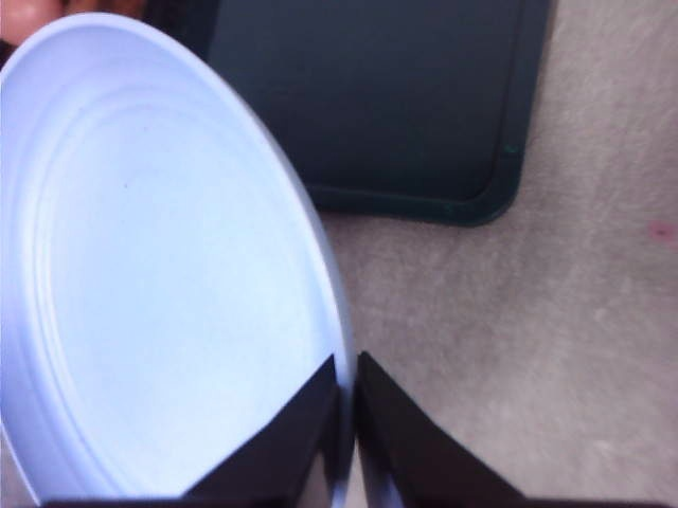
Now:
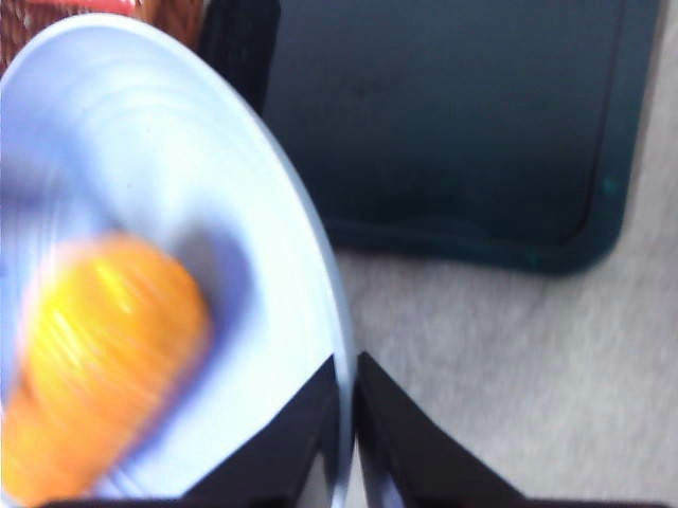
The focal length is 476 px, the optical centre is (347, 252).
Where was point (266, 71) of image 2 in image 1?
[209, 41]
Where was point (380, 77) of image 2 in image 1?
[320, 53]
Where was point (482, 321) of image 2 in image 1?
[407, 266]
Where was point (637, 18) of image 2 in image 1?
[534, 15]
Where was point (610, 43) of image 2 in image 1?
[513, 35]
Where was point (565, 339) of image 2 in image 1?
[474, 277]
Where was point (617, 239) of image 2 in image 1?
[515, 193]
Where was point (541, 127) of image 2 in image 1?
[458, 101]
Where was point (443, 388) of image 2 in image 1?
[372, 326]
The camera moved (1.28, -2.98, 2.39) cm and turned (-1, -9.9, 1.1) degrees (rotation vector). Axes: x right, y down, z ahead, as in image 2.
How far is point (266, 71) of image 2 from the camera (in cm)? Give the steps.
Same point in image 1: (209, 41)
Lens distortion: small
Without the rotation = (209, 41) rotated by (1, 9.9, -1.1) degrees = (290, 40)
Disparity in y = 40 - 71 = -31 px
Pixels from centre = 40 - 252 = -212 px
Depth = (focal length × move down - pixels from centre × move ahead) / disparity = (476 × (-2.98) - (-212) × 2.39) / (-31) = (-1418.48 - (-506.68)) / (-31) = -911.8 / (-31) = 29.4 cm
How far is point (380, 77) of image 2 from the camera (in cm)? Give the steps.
Same point in image 1: (320, 53)
Lens distortion: small
Without the rotation = (320, 53) rotated by (1, 9.9, -1.1) degrees = (399, 42)
Disparity in y = 42 - 77 = -35 px
Pixels from centre = 42 - 252 = -210 px
Depth = (focal length × move down - pixels from centre × move ahead) / disparity = (476 × (-2.98) - (-210) × 2.39) / (-35) = (-1418.48 - (-501.9)) / (-35) = -916.58 / (-35) = 26.2 cm
